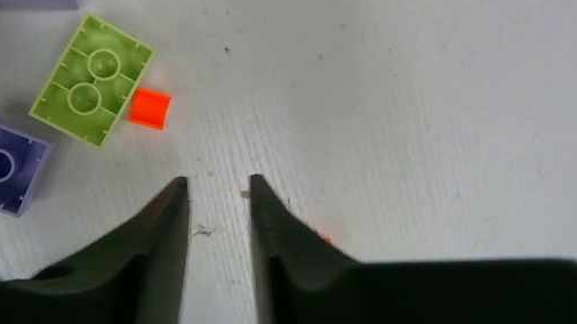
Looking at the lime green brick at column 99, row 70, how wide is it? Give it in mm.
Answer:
Approximately 31 millimeters.
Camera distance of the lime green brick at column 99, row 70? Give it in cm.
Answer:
Approximately 19 centimeters.
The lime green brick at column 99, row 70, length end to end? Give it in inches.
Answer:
Approximately 2 inches.
